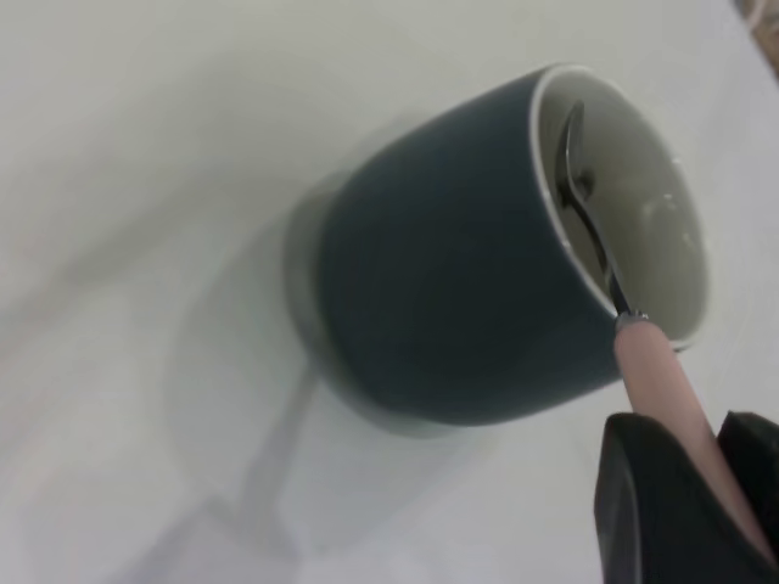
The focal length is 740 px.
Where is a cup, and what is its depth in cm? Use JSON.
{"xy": [466, 307], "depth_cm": 18.3}
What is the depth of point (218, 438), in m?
0.198
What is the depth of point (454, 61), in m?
0.325
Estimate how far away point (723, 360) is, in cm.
41.0
